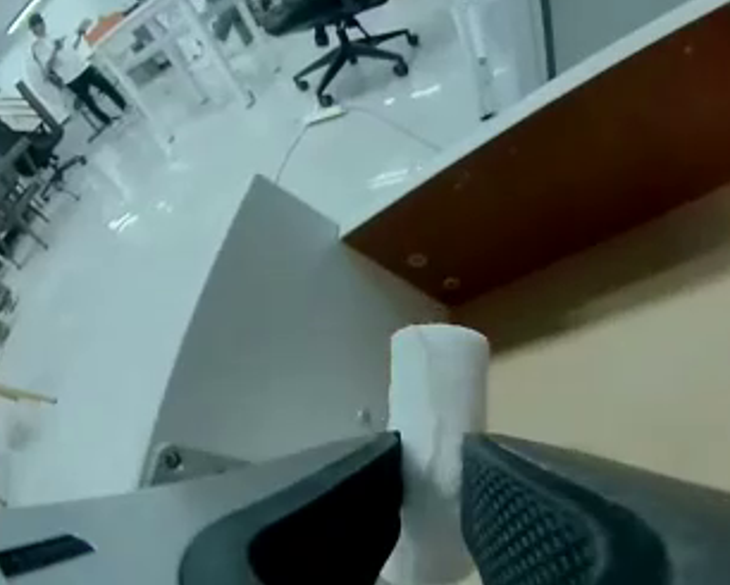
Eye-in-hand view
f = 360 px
Q: Between pixel [623, 13] and the white cylinder @ [435, 407], which is further from where the shot was taken?
A: pixel [623, 13]
Q: Please compute the straight-line distance between pixel [623, 13] and the white cylinder @ [435, 407]. I need it in meters. Roughly is fine.
A: 0.63 m
Q: Distance of pixel [557, 94] from the lens? I need it in meters. Roughly is fine.
A: 0.12 m
